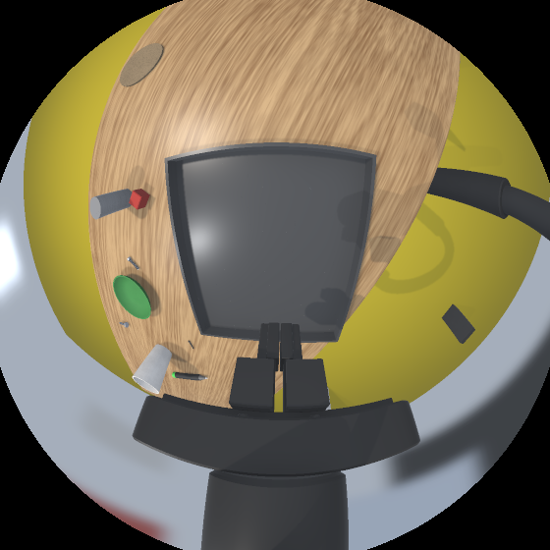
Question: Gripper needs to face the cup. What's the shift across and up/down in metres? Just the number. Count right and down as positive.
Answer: [-0.280, 0.237]

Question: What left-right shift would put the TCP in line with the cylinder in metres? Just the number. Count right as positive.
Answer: -0.225

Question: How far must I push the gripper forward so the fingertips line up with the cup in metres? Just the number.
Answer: 0.052

